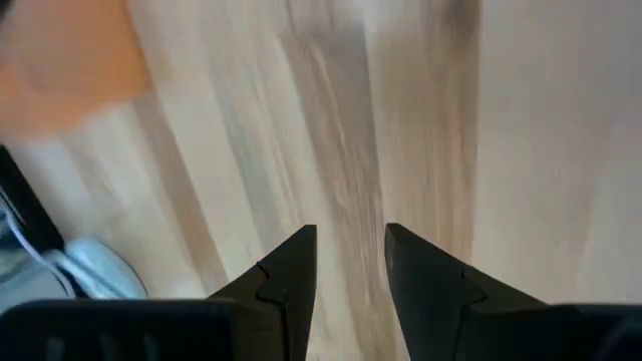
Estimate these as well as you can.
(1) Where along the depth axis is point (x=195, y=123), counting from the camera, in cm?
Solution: 19.7 cm.
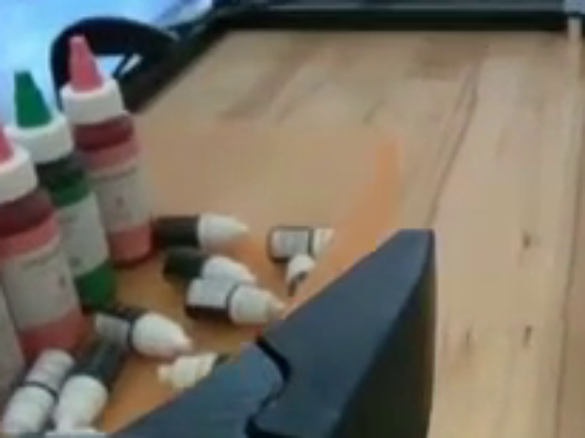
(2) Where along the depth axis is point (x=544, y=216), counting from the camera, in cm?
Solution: 49.0 cm.
